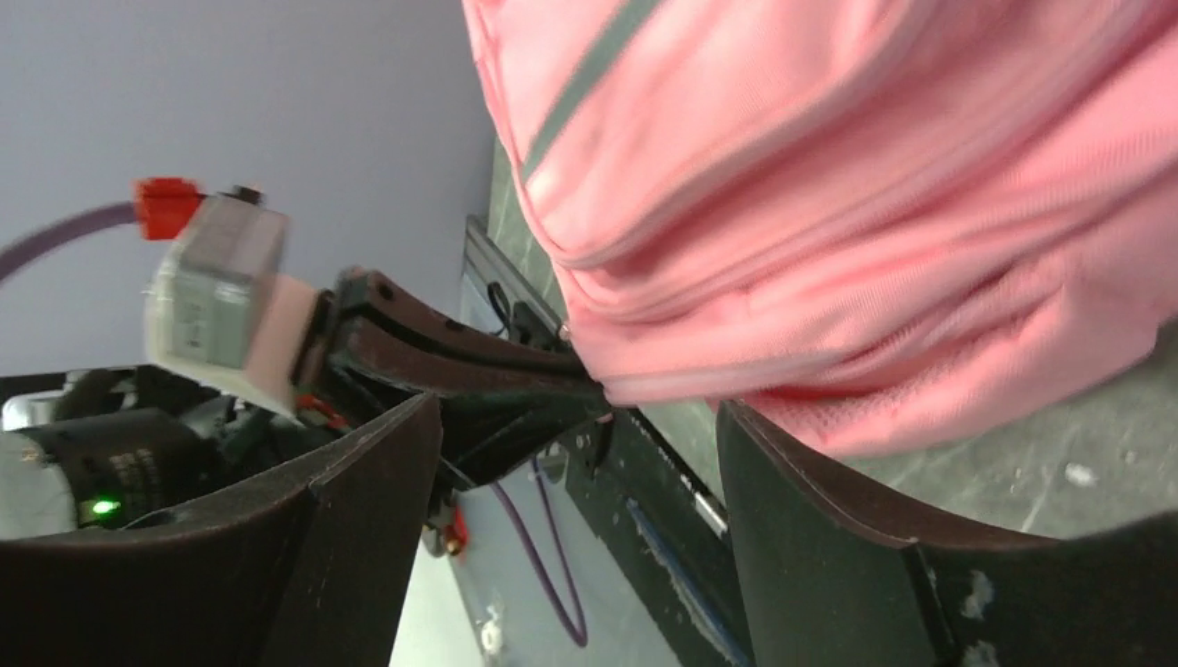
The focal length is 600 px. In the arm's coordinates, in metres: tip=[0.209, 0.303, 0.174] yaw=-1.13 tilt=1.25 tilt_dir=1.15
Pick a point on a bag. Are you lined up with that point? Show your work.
Bag: at (848, 186)
Where the gripper would land if it went straight down: (786, 386)
Gap right in the picture ≈ 0.017 m
Gap up in the picture ≈ 0.056 m
Picture right, in the arm's axes = (cos(yaw), sin(yaw)) = (cos(-1.13), sin(-1.13)) = (0.427, -0.904)
Picture up, in the arm's axes = (-sin(yaw), cos(yaw)) = (0.904, 0.427)
Move = gap right * picture right + gap up * picture up = 0.017 * (0.427, -0.904) + 0.056 * (0.904, 0.427) = (0.058, 0.009) m
Goal = tip + move = (0.209, 0.303) + (0.058, 0.009) = (0.267, 0.312) m
Length of the move = sqrt(0.058^2 + 0.009^2) = 0.059 m
Lined up (within 0.02 m)? 0.059 >= 0.02, so no
